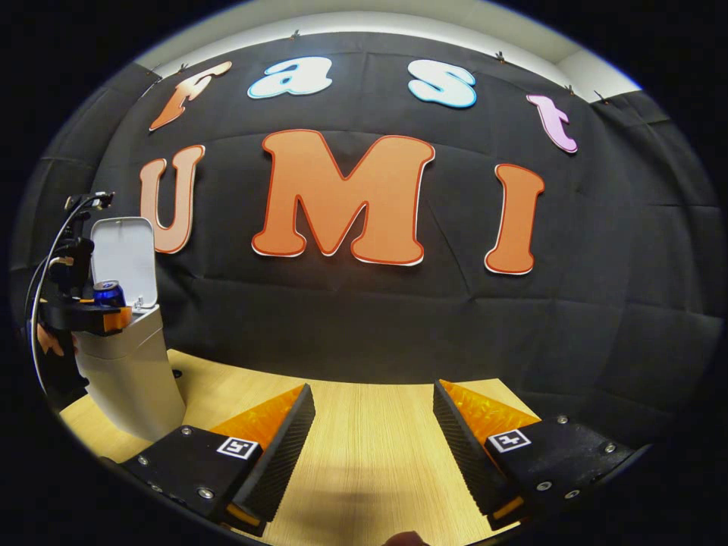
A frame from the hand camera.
Pick the farther one: the point at [495, 368] or the point at [375, 103]. Answer: the point at [495, 368]
Estimate how far the point at [166, 293] lies from the point at [495, 368] in the physical scene. Answer: 1.051 metres
I need the actual distance from the point at [498, 137] to the point at [175, 185], not the on-screen one. Answer: 0.893 metres
If you measured straight from the point at [399, 117] to the point at [248, 209] with a ruler, what would you get? Answer: 0.448 metres
How far away from the viewer does the point at [498, 137] sit? Answer: 0.501 metres
What's the depth to the point at [248, 209]? Answer: 0.505 metres
How far back from the lens is the point at [166, 293]? Answer: 0.529 metres
